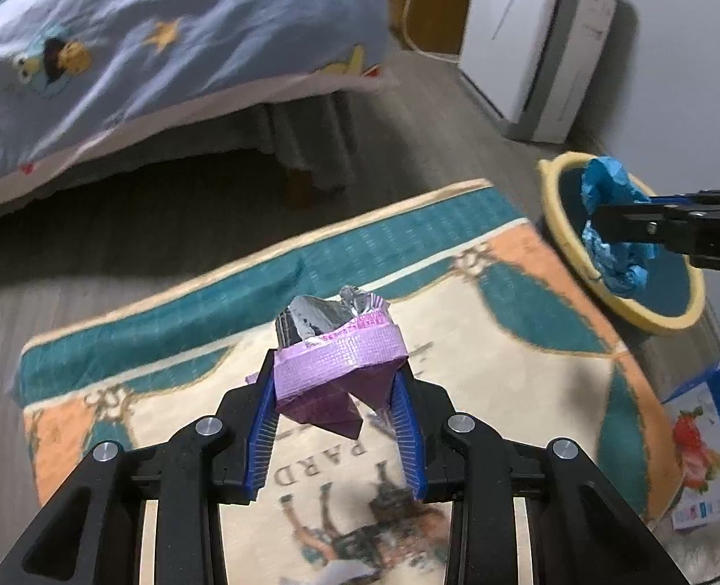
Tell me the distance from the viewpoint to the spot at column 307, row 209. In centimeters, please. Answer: 64.3 centimeters
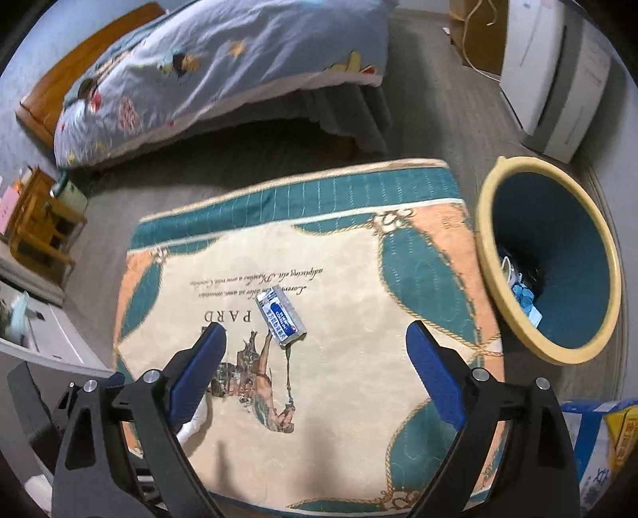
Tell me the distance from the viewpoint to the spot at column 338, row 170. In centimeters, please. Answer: 29.7 centimeters
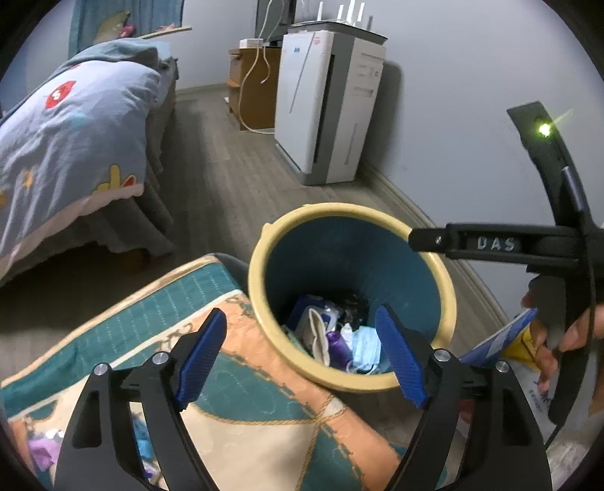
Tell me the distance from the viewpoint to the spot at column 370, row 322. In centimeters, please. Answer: 45.2 centimeters
